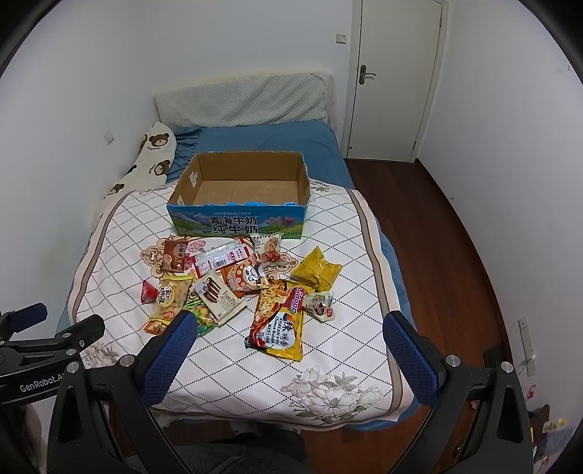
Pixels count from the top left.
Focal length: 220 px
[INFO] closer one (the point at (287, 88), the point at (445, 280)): The point at (445, 280).
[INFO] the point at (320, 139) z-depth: 5.6 feet.
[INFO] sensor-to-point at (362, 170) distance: 6.9 feet.
